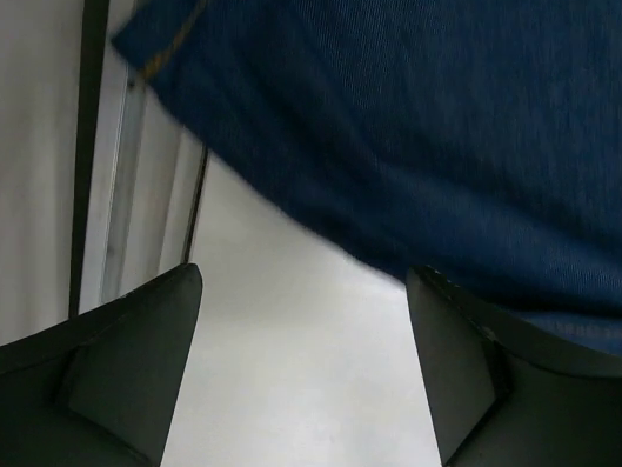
pixel x=378, y=433 depth value: 0.248 m
which farther pixel x=221, y=440 vs pixel x=160, y=107: pixel x=221, y=440
true distance pixel x=378, y=433 to pixel x=160, y=107: 0.197 m
direct distance pixel x=568, y=202–pixel x=576, y=282: 0.034 m
shallower of pixel x=340, y=11 and pixel x=568, y=202: pixel x=340, y=11
pixel x=77, y=368/pixel x=576, y=282 farther from lens: pixel x=576, y=282
